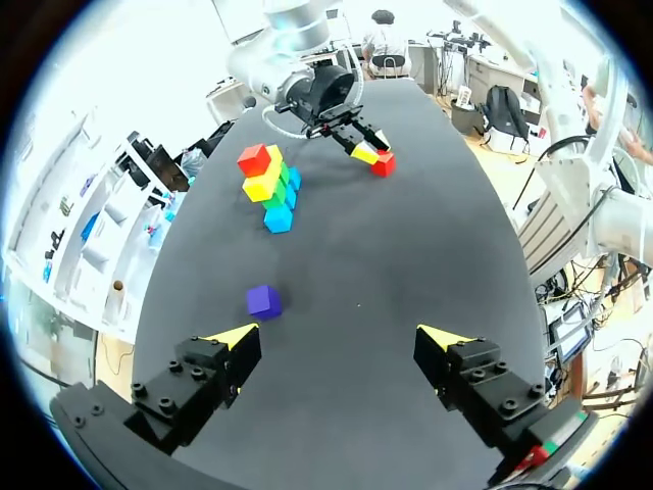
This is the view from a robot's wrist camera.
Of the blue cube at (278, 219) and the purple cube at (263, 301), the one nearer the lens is the purple cube.
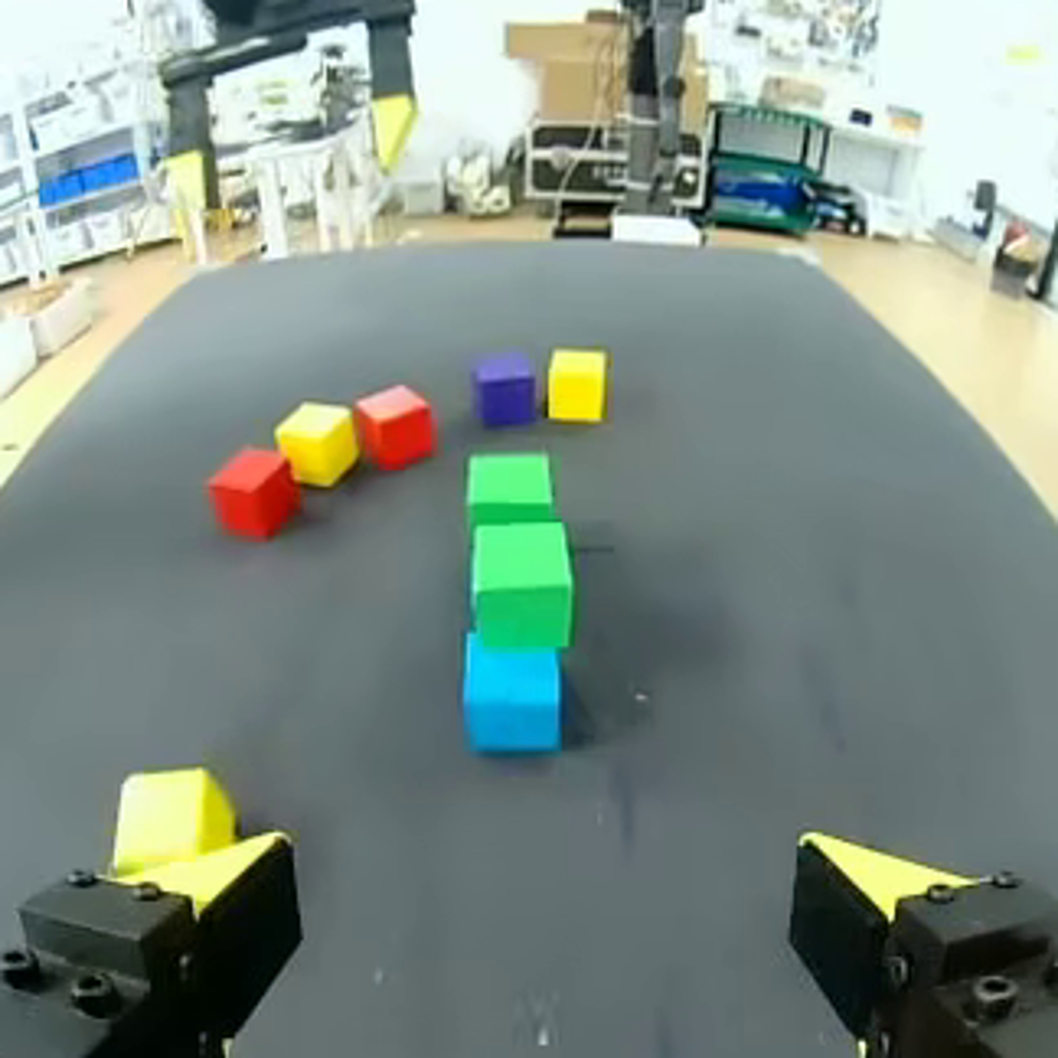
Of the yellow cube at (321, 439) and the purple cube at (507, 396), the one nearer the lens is the yellow cube.
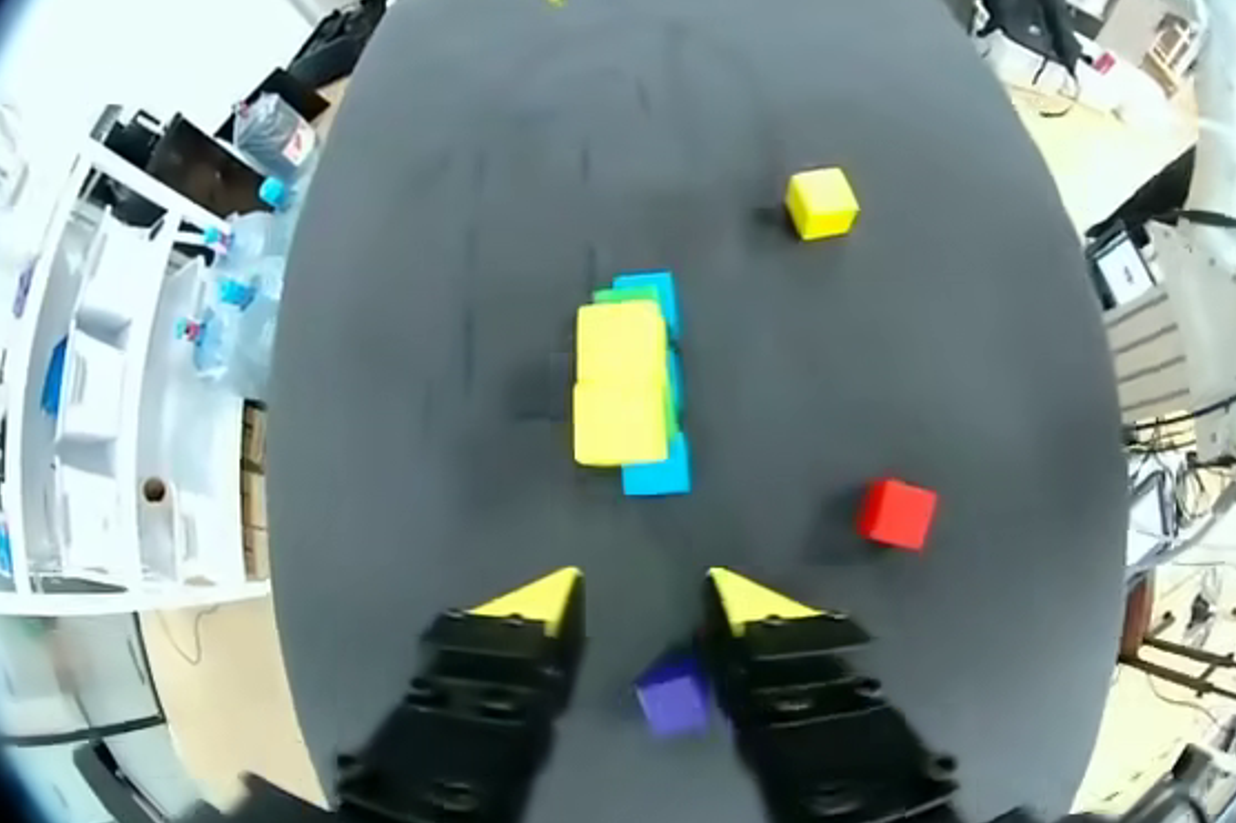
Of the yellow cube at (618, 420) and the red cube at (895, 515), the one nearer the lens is the yellow cube.
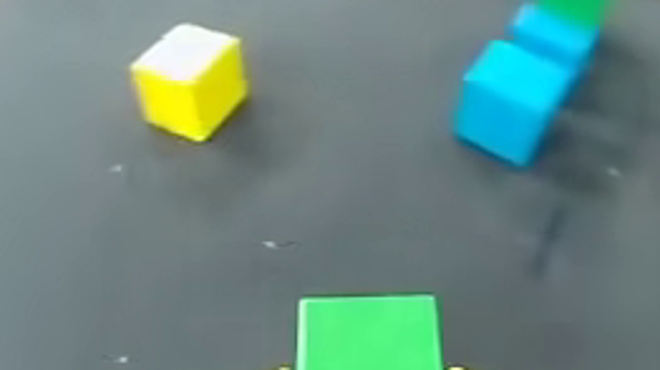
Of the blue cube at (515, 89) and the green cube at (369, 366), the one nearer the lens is the green cube.
